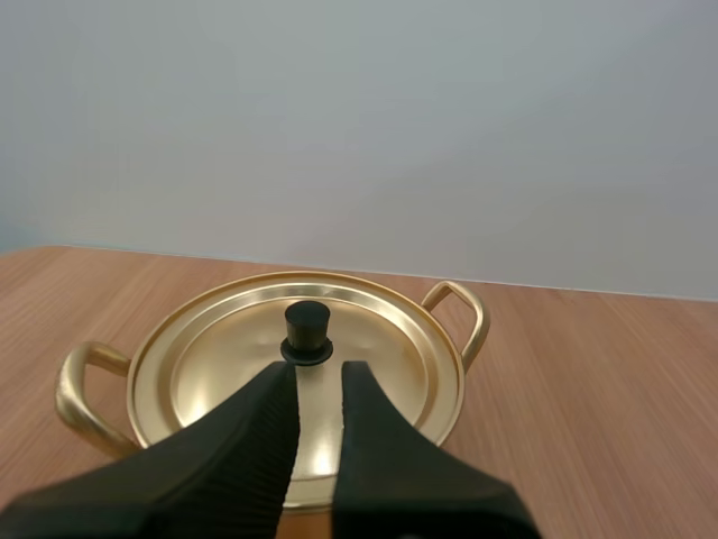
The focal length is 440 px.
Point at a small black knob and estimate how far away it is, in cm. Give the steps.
Position in the image: (305, 347)
Edge pixels: (306, 301), (306, 365)
Span in pixels = 365 - 301 = 64 px
Actual span ~ 3.1 cm
Distance = focal length * actual span / span in pixels = 440 * 3.1 / 64 = 21.3 cm
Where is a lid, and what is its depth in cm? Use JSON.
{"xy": [228, 334], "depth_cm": 24.2}
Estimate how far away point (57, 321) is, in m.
0.344
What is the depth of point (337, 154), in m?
0.384
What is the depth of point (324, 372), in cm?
21.1
